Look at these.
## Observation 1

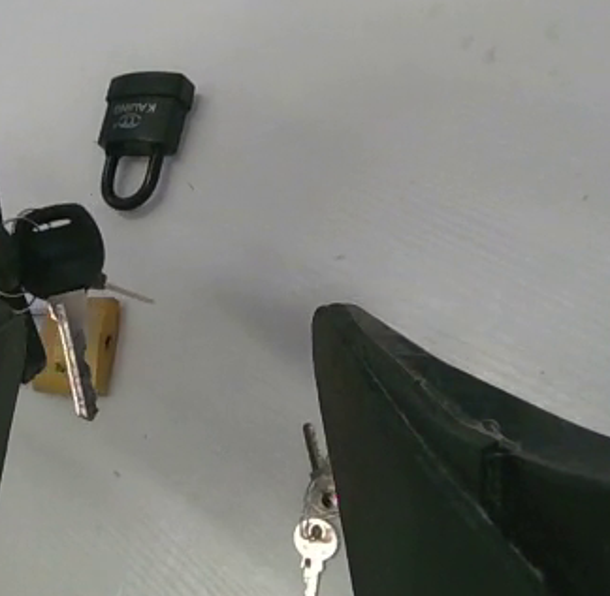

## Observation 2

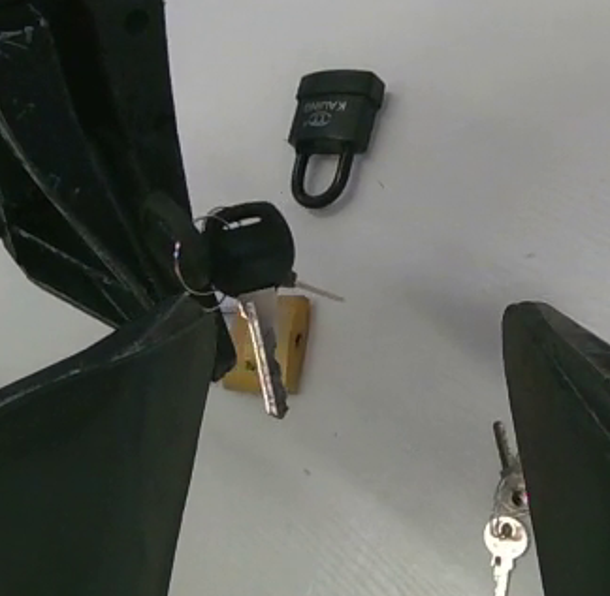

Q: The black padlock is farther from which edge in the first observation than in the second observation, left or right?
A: Right.
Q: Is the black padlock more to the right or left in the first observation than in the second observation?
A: Left.
